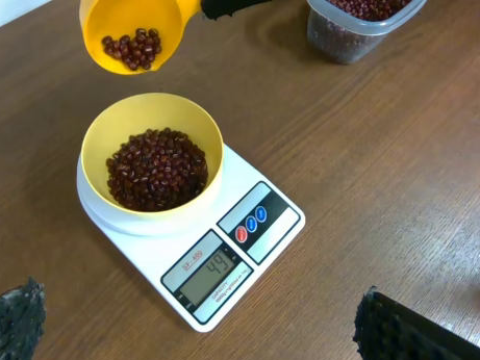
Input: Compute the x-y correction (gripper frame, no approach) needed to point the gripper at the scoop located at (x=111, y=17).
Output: left: 5.8 cm / up: 7.6 cm
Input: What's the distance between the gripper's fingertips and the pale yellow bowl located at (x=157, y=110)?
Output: 25.5 cm
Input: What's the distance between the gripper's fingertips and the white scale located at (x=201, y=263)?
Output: 21.6 cm
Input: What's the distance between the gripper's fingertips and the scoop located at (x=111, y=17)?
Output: 18.8 cm
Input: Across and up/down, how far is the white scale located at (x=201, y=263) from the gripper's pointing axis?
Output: left: 0.3 cm / down: 12.6 cm
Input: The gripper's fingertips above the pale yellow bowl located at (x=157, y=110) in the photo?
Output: no
